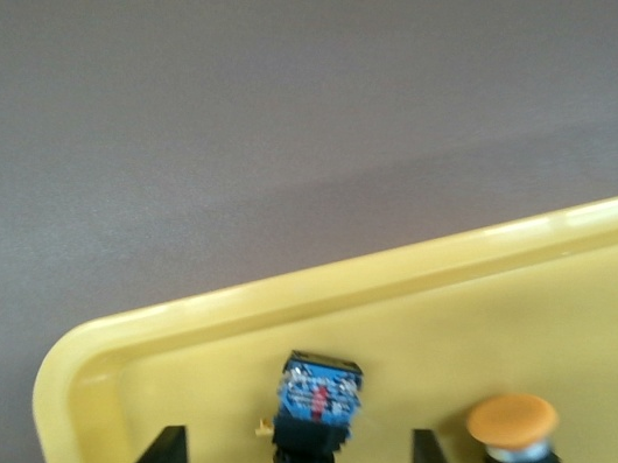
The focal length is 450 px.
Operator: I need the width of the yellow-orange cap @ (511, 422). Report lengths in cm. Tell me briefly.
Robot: It's about 4.0 centimetres across.
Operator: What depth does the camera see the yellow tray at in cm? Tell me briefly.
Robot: Somewhere near 22.8 centimetres.
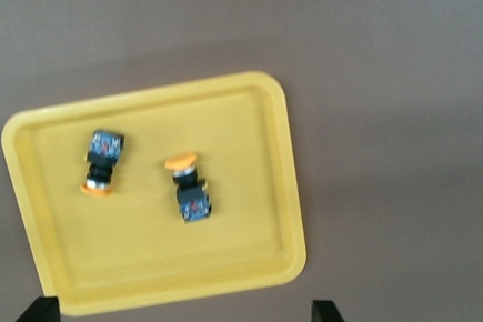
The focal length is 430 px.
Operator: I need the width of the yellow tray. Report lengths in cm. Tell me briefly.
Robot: It's about 33.1 centimetres across.
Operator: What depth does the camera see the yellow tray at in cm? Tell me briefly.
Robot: Somewhere near 55.9 centimetres.
